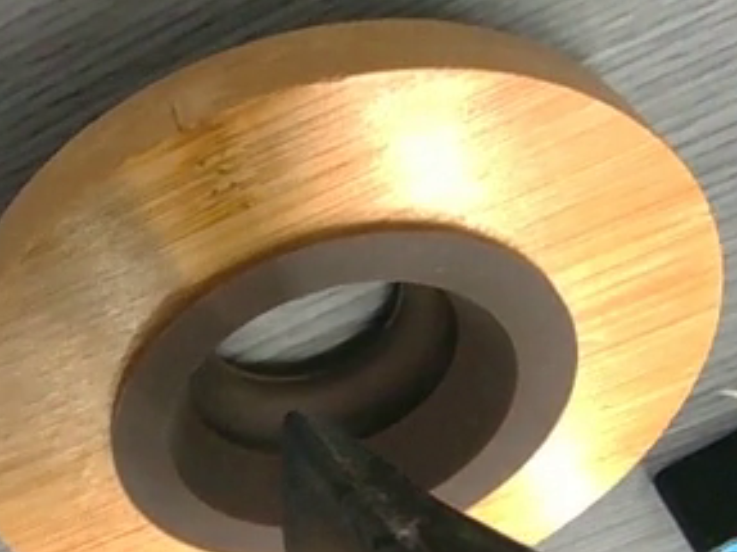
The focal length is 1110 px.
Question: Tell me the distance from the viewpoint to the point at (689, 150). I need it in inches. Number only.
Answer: 7

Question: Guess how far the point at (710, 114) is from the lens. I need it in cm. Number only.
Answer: 17

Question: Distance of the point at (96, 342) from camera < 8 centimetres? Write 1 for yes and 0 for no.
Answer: 0

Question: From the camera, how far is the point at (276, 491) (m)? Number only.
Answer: 0.16

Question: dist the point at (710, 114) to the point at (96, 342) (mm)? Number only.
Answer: 91

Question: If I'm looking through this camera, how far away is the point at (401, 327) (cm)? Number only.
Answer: 17

